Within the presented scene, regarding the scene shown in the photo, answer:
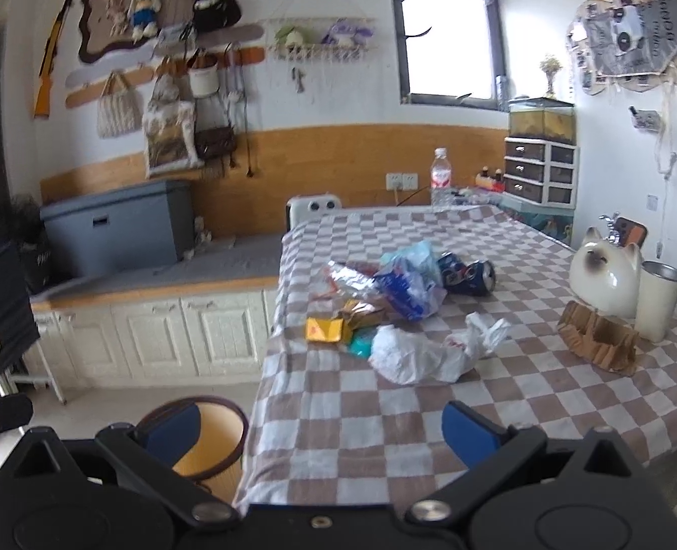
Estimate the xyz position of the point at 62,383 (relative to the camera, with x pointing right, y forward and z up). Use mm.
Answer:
(-1454, 1514, -534)

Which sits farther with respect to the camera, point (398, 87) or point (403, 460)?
point (398, 87)

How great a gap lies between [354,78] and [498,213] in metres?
1.12

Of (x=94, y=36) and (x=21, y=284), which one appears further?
(x=94, y=36)

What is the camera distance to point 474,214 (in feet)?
3.59

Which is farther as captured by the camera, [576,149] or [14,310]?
[576,149]

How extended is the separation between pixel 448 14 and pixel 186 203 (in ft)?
5.92

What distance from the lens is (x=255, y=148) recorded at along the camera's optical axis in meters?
1.79

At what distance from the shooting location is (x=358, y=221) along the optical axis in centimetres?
108.1

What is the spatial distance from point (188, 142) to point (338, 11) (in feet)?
3.37

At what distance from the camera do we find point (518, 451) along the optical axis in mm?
71

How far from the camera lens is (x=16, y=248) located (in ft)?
3.78

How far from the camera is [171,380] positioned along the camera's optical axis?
5.106 ft

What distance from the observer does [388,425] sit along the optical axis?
12.31 inches

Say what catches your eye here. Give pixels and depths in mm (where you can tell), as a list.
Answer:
- cat figurine (608,278): 490 mm
- blue bag (410,283): 487 mm
- white plastic bag (422,348): 350 mm
- white cup (658,300)
- teal lid (360,344): 430 mm
- yellow box (324,330): 448 mm

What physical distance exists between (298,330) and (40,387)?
1954 mm

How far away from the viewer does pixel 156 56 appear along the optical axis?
1570 mm

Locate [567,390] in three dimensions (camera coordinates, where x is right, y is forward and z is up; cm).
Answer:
(24.9, 33.6, -11.7)
